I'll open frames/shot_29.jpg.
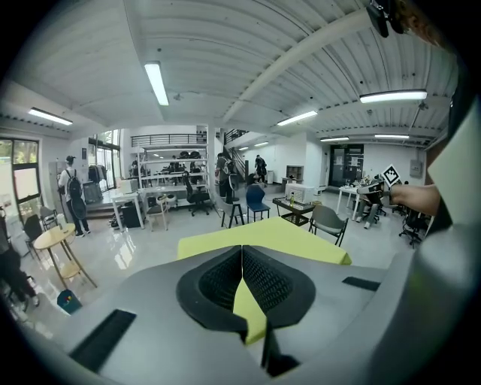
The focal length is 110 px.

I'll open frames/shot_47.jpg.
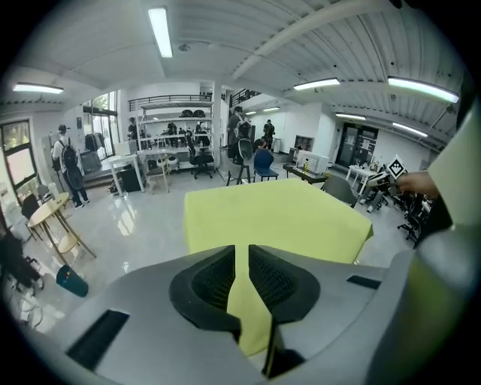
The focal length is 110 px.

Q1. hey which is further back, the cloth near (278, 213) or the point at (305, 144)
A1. The point at (305, 144).

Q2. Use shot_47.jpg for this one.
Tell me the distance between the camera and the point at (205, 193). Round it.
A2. ~0.6m.

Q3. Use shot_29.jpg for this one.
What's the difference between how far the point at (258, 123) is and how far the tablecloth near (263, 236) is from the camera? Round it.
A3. ~3.9m.

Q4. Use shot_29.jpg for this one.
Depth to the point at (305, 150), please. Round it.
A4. ~5.1m.

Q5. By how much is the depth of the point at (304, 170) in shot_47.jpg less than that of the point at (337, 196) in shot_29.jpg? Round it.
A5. 3.7m.

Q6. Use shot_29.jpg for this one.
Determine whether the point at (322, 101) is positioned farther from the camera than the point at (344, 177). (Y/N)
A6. N.

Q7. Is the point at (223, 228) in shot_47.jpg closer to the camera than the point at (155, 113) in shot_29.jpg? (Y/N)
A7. Y.

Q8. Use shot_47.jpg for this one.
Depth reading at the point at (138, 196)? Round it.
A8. ~2.1m.

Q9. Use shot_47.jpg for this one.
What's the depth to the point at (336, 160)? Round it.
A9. ~6.1m.

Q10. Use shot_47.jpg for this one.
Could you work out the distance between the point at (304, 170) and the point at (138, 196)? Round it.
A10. ~3.4m.

